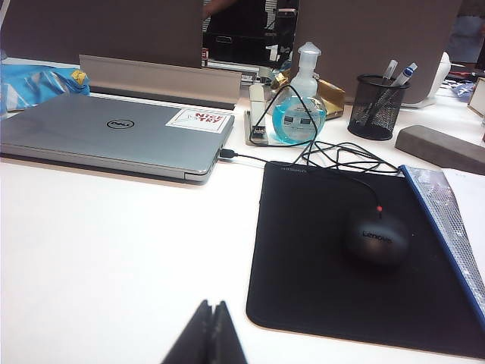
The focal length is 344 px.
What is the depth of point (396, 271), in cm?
33.2
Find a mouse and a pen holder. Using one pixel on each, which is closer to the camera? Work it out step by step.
Mouse: pixel (377, 239), depth ≈ 32.9 cm
Pen holder: pixel (377, 106), depth ≈ 62.7 cm
Depths: 32.9 < 62.7
Closer to the camera: mouse
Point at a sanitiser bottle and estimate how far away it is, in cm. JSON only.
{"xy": [299, 106], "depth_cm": 55.5}
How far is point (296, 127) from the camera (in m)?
0.569
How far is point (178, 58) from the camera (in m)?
0.795
